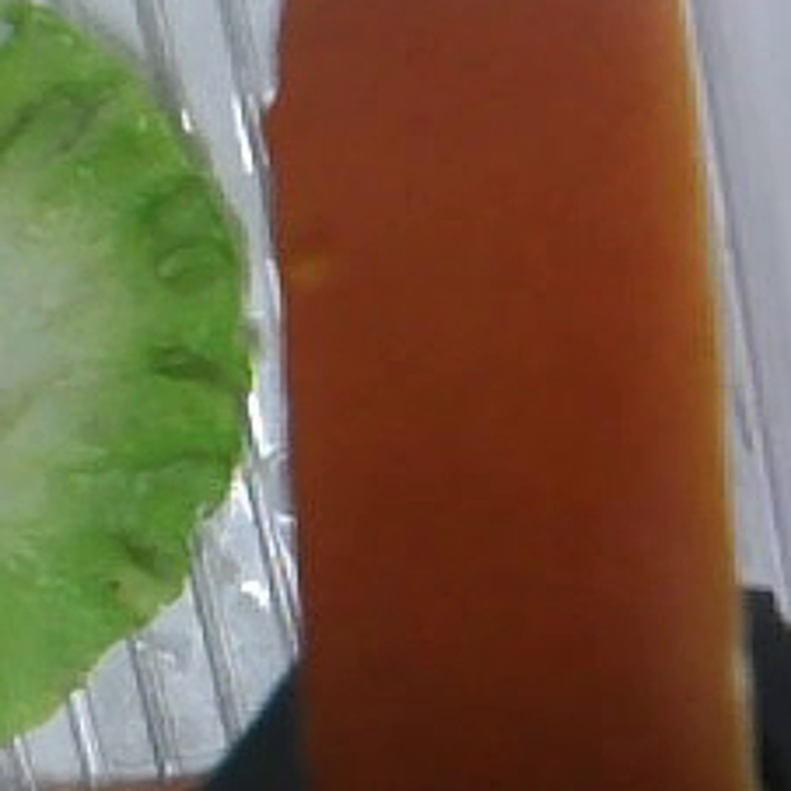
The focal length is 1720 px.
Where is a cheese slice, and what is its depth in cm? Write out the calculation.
Location: (526, 680)
Opposite edges: (297, 509), (726, 476)
Apparent span = sqrt((726 - 297)^2 + (509 - 476)^2) = 430 px
Real span: about 1.8 cm
Distance = focal length * real span / apparent span = 1720 * 1.8 / 430 = 7.2 cm
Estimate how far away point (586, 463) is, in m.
0.070
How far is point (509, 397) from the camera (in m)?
0.070
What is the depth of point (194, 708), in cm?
25.9
